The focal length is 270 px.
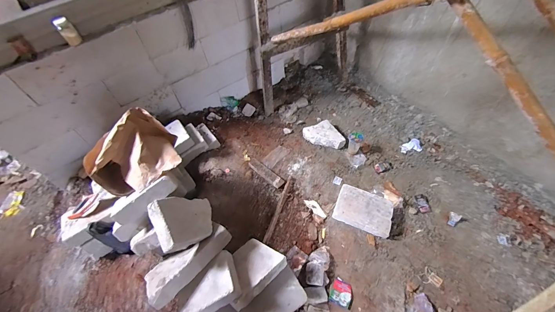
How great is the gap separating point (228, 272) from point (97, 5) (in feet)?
4.403

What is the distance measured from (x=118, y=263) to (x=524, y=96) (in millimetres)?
1728

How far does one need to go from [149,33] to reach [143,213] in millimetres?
932

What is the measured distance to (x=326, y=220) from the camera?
1494 millimetres

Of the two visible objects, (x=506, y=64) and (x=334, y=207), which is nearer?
(x=506, y=64)

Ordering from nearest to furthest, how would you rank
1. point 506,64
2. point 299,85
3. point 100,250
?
1. point 506,64
2. point 100,250
3. point 299,85

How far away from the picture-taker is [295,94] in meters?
2.082

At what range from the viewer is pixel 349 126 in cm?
186.3

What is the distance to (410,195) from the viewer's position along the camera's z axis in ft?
5.023

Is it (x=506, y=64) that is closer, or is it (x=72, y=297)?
(x=506, y=64)

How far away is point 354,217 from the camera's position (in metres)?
1.425

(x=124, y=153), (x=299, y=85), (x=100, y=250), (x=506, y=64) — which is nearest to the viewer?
(x=506, y=64)

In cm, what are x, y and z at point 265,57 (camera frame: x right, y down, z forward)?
(-7.4, -61.2, 166.6)

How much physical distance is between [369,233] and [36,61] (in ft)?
5.927

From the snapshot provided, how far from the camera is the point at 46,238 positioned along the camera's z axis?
1.559 m

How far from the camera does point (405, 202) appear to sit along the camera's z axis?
152.1cm

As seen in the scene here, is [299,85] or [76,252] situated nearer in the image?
[76,252]

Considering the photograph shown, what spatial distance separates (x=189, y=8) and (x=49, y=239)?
1521 millimetres

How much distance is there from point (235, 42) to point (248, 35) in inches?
4.13

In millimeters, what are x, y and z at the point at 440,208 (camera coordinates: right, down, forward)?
(898, 288, 1480)

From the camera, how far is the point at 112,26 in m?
1.385

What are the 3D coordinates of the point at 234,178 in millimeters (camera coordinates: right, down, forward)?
(-248, 131, 1567)

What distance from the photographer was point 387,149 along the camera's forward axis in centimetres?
174.1
